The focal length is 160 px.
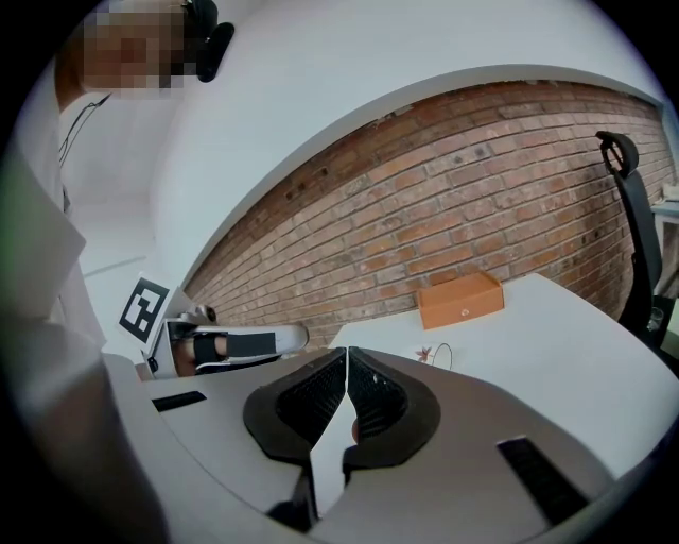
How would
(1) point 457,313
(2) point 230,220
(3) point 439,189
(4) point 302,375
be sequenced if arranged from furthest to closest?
(2) point 230,220 > (3) point 439,189 > (1) point 457,313 > (4) point 302,375

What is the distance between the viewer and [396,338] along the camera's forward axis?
46.6 cm

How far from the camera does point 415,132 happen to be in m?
0.414

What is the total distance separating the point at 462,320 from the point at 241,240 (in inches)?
43.53

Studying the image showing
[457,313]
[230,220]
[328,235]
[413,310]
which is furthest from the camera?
[230,220]

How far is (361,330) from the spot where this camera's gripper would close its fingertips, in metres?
0.531

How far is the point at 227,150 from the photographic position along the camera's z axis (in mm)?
551

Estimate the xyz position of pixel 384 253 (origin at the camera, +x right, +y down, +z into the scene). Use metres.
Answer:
(0.143, -0.061, 0.569)

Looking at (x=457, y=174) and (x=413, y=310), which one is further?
(x=413, y=310)

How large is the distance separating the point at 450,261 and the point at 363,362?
538 mm

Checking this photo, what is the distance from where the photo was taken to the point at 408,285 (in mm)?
564

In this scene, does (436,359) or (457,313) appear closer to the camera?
(436,359)

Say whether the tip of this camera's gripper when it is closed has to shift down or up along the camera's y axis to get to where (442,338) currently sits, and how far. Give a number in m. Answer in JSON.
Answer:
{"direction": "down", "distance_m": 0.129}

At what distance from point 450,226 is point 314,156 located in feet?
1.888

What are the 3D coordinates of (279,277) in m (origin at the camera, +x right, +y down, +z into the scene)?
(-0.341, 0.039, 0.798)

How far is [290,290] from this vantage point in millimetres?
791

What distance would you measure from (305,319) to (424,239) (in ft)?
2.200

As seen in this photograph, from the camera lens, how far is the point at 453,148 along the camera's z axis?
1.265 ft

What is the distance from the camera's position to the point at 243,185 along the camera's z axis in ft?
1.835

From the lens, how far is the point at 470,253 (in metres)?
0.455

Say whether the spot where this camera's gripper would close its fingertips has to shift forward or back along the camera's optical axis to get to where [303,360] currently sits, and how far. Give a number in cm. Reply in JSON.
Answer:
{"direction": "back", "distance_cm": 1.8}

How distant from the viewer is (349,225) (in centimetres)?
59.1

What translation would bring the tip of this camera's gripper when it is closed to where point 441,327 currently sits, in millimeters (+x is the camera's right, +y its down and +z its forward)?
(288, 114, 304)

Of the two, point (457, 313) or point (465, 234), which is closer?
point (457, 313)

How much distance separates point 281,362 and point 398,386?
2.62 inches

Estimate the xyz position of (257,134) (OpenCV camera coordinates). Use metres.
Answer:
(-0.348, -0.539, 0.475)

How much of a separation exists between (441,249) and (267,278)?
2.752 feet
